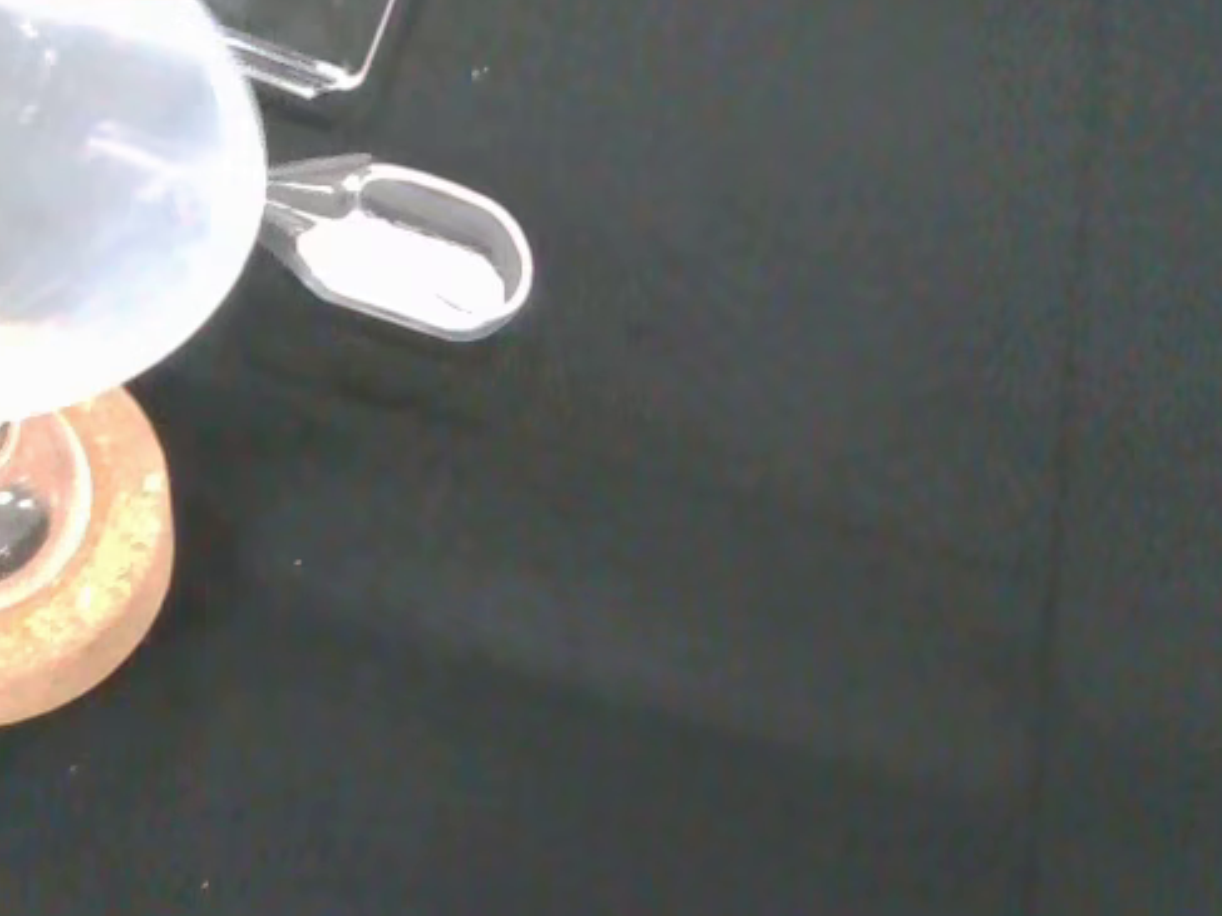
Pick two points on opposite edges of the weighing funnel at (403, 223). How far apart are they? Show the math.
Real span ≈ 4.0 cm
Edge pixels: (372, 317), (421, 172)
Apparent span = sqrt((421 - 372)^2 + (317 - 172)^2) = 153 px
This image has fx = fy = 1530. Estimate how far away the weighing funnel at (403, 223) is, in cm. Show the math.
Distance from the camera = focal length * real span / apparent span = 1530 * 4.0 / 153 = 40.0 cm
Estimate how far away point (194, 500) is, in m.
0.347
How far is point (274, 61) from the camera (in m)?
0.393
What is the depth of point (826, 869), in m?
0.353
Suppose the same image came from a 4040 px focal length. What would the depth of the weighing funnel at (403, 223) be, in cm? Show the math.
Distance from the camera = focal length * real span / apparent span = 4040 * 4.0 / 153 = 105.6 cm
